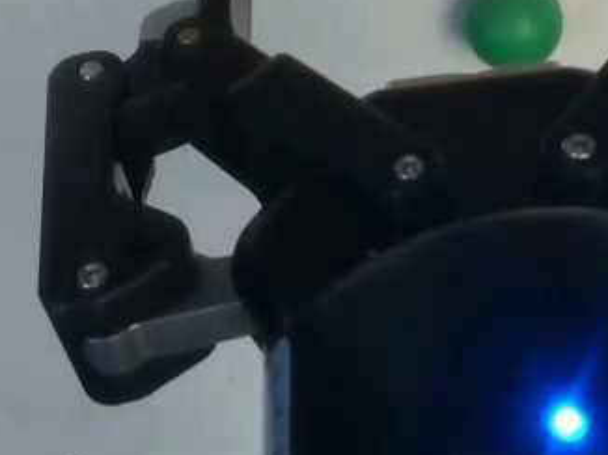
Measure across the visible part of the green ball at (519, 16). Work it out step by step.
Real size ≈ 4.1 cm
Edge pixels: (465, 21), (559, 14)
Size in pixels = sqrt((559 - 465)^2 + (21 - 14)^2) = 94 px
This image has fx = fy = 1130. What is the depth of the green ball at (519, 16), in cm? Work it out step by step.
Depth = focal length * real size / size in pixels = 1130 * 4.1 / 94 = 49.3 cm
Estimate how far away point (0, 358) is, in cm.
67.6
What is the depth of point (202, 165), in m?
0.58
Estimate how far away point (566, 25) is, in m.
0.54
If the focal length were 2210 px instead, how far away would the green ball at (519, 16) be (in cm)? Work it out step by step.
Depth = focal length * real size / size in pixels = 2210 * 4.1 / 94 = 96.4 cm
